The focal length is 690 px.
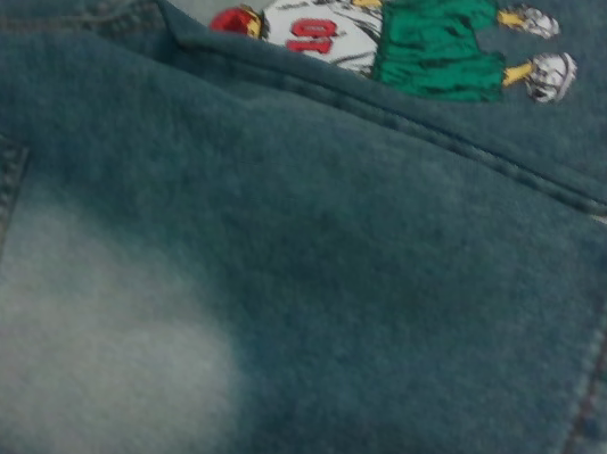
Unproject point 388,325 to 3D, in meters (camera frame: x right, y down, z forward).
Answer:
(0.032, 0.037, 0.255)

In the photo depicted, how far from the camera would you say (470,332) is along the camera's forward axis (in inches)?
9.87

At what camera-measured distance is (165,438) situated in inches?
9.89

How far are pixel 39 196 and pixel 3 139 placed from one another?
1.26 inches

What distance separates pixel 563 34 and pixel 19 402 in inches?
10.47

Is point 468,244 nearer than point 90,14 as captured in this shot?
Yes

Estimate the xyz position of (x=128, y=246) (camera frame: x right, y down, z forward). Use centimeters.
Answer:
(-7.1, 0.8, 28.1)

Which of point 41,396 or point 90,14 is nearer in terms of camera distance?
point 41,396

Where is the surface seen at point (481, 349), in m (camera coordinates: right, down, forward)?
(0.064, 0.044, 0.248)

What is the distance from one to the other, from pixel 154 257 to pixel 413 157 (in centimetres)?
11.1

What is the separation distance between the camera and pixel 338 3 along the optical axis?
12.63 inches

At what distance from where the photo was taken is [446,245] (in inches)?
10.31

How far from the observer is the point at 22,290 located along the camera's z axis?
280 mm

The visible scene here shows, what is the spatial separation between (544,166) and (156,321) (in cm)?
16.1

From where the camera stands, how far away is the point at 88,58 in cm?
28.3

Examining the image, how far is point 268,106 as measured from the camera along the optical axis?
28.1 cm

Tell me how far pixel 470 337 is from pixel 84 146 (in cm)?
17.6

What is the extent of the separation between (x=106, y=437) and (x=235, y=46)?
0.165 meters

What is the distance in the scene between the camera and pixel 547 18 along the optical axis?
0.301 m

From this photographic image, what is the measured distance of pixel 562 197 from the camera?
263mm
